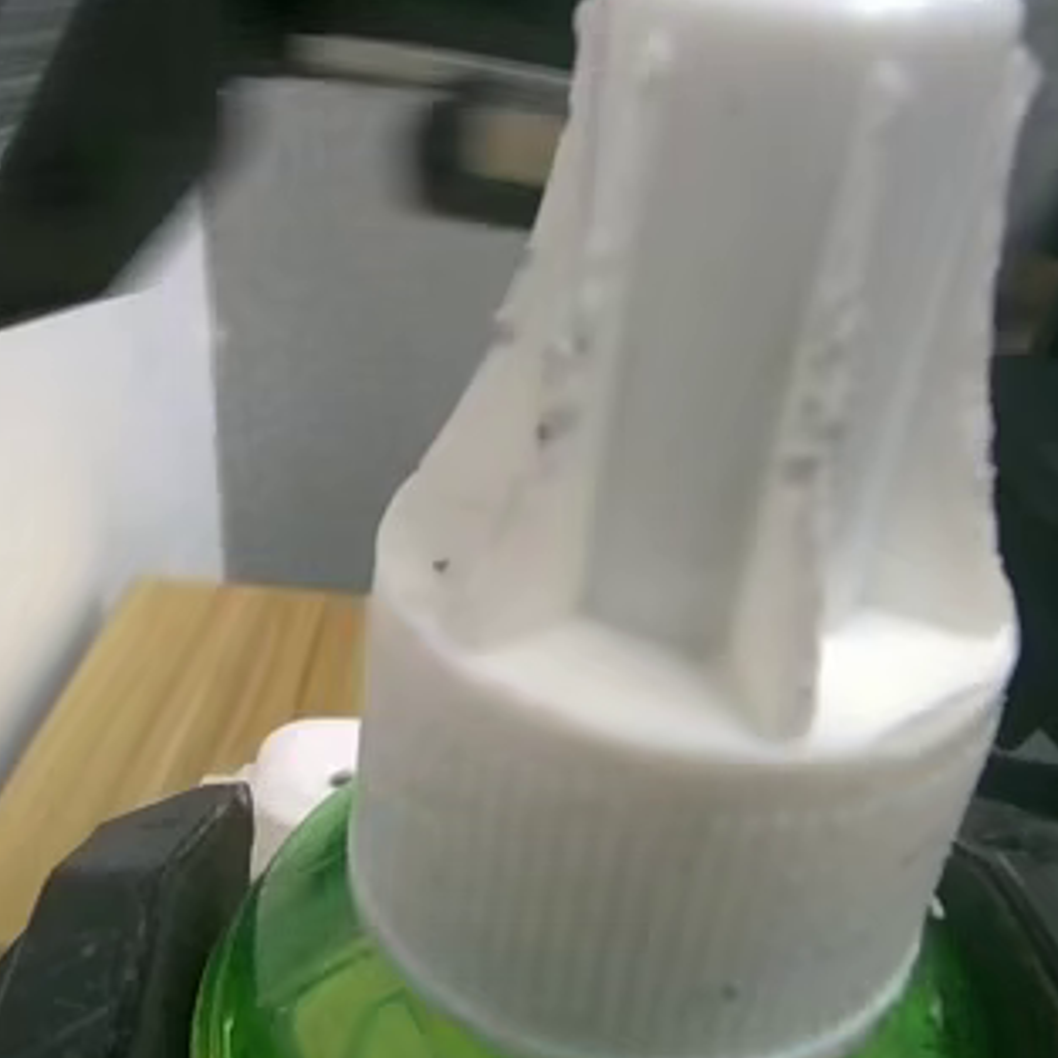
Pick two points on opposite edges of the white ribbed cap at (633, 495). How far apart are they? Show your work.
Real size ≈ 2.6 cm
Edge pixels: (412, 477), (991, 525)
Size in the image = √((991 − 412)² + (525 − 477)²) = 581 px
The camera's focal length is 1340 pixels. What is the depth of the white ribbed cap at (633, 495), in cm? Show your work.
Distance = focal length × real size / size in the image = 1340 × 2.6 / 581 = 6.0 cm
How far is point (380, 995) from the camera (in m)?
0.065
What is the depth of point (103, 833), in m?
0.082
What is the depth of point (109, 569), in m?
0.550
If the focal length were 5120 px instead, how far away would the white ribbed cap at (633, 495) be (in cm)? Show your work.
Distance = focal length × real size / size in the image = 5120 × 2.6 / 581 = 22.9 cm
